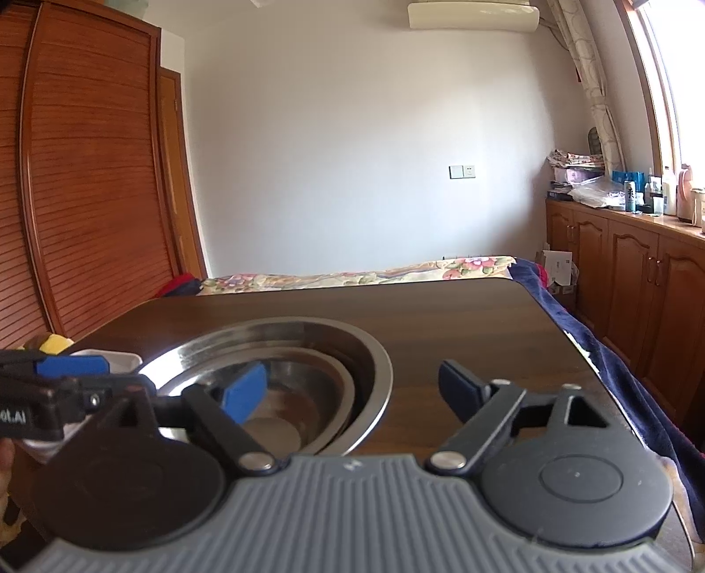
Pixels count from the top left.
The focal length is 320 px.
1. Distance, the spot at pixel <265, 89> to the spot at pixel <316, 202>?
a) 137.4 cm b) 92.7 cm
b
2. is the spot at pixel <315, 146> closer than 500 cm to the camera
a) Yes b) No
a
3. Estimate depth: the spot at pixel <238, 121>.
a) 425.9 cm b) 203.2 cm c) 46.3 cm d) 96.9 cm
b
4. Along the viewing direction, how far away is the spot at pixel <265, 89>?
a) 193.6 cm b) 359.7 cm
a
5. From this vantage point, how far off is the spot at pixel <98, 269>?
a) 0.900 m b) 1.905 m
a
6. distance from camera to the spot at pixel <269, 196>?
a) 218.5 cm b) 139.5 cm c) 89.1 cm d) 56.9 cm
a
